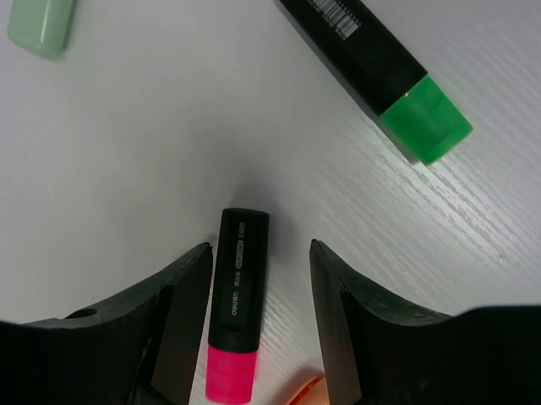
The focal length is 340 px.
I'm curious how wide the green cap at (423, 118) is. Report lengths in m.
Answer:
around 0.025 metres
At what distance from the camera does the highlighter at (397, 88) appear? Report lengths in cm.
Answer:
around 14.0 centimetres
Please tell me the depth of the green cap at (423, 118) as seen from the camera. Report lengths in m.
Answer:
around 0.141 metres
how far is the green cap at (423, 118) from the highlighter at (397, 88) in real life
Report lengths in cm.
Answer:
around 1.7 centimetres
